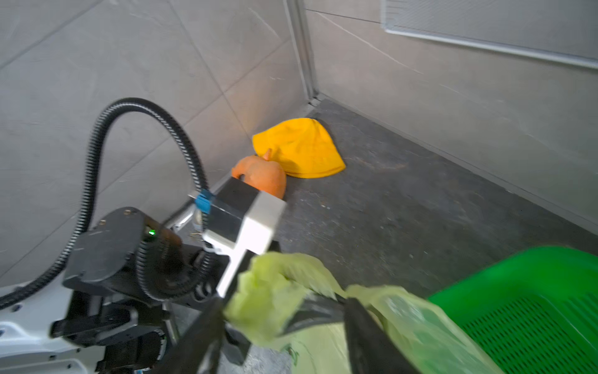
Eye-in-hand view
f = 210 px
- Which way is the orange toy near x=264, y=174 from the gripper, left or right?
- Going by the photo, left.
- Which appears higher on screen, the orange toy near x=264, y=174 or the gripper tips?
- The orange toy near x=264, y=174 is higher in the photo.
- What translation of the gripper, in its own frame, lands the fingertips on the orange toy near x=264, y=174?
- Move the gripper 62 mm to the left, 110 mm down and 397 mm forward.
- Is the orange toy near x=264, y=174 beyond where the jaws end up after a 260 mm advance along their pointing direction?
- Yes.
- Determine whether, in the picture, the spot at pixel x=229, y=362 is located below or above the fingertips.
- In the picture, the spot at pixel x=229, y=362 is below the fingertips.
